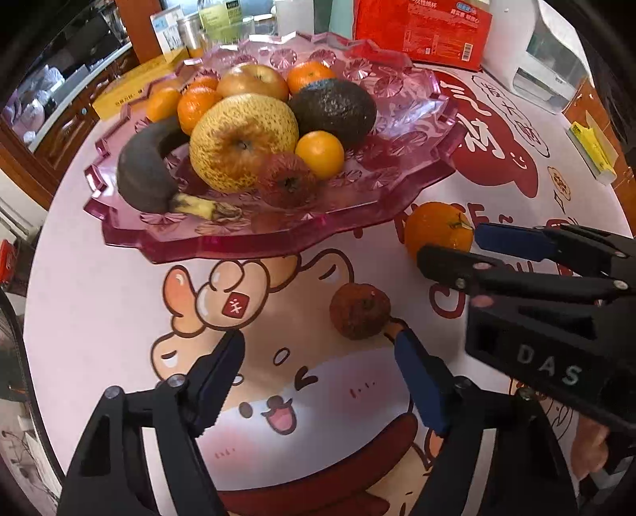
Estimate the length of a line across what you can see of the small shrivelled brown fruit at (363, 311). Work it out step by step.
Real size ≈ 3.3 cm
Endpoints: (328, 311), (390, 311)
Size in the image = 390 - 328 = 62 px
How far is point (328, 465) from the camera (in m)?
0.112
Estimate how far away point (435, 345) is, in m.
0.136
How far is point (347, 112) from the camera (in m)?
0.135
